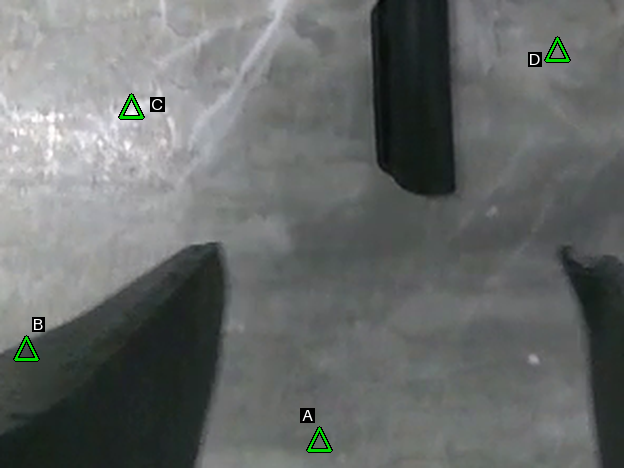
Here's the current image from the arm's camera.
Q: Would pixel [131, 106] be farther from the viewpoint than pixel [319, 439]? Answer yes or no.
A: No.
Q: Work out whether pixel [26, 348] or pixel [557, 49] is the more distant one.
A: Pixel [557, 49].
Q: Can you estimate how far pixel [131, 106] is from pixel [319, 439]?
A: ~0.081 meters.
